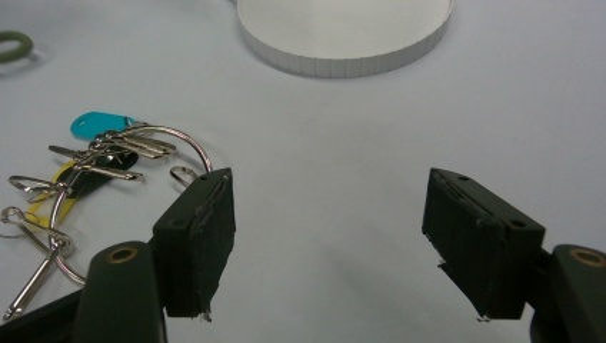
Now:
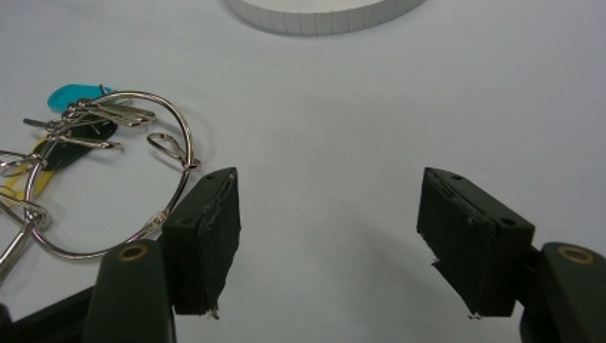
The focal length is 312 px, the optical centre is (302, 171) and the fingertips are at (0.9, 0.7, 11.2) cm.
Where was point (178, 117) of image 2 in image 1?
[199, 151]
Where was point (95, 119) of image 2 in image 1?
[118, 150]
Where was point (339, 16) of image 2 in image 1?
[352, 63]
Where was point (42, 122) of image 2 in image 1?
[67, 149]
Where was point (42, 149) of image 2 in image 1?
[67, 177]
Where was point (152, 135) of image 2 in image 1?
[174, 168]
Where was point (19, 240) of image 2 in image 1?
[44, 268]
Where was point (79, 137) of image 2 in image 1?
[103, 167]
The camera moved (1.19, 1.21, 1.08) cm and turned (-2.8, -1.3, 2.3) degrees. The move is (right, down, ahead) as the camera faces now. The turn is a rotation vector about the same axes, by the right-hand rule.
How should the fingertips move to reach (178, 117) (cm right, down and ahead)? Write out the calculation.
In image 1: (199, 151)
Lens distortion: small
Corrected for the turn = (199, 151) rotated by (2.8, 1.3, -2.3) degrees = (205, 140)
Shift in x = 205 - 178 = 27 px
Pixels from centre = 205 - 302 = -97 px
Depth = (focal length * move right - pixels from centre * move ahead) / shift = (312 * 1.19 - (-97) * 1.08) / 27 = (371.28 - (-104.76)) / 27 = 476.04 / 27 = 17.6 cm
Right of the camera = (x - centre x) * depth / focal length = (178 - 302) * 17.6 / 312 = -7.0 cm
Down from the camera = (y - centre y) * depth / focal length = (117 - 171) * 17.6 / 312 = -3.0 cm
Offset = (right, down, depth) - fingertips = (-7.0, -3.0, 17.6) - (0.9, 0.7, 11.2) = (-7.9, -3.7, 6.4) cm
Would the fingertips close on that exact spot? no
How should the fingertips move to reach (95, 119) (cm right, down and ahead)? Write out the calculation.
In image 1: (118, 150)
Lens distortion: small
Corrected for the turn = (118, 150) rotated by (2.8, 1.3, -2.3) degrees = (126, 142)
Shift in x = 126 - 95 = 31 px
Pixels from centre = 126 - 302 = -176 px
Depth = (focal length * move right - pixels from centre * move ahead) / shift = (312 * 1.19 - (-176) * 1.08) / 31 = (371.28 - (-190.08)) / 31 = 561.36 / 31 = 18.1 cm
Right of the camera ~ -12.2 cm
Down from the camera ~ -3.0 cm
Offset = (right, down, depth) - fingertips = (-12.2, -3.0, 18.1) - (0.9, 0.7, 11.2) = (-13.1, -3.7, 6.9) cm
Would the fingertips close on that exact spot? no
